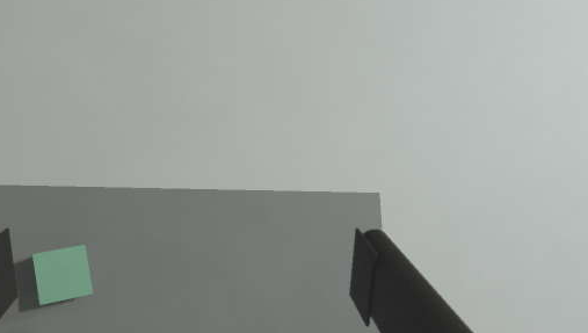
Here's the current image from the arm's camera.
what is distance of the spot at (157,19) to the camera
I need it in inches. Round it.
That's 15 inches.
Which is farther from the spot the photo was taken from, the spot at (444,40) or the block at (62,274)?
Farther: the spot at (444,40)
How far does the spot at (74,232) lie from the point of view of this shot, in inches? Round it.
The depth is 13 inches.
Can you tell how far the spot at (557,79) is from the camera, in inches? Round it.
It's 23 inches away.
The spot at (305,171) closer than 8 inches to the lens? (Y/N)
N
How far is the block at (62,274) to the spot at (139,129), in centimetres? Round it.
My estimate is 13 centimetres.
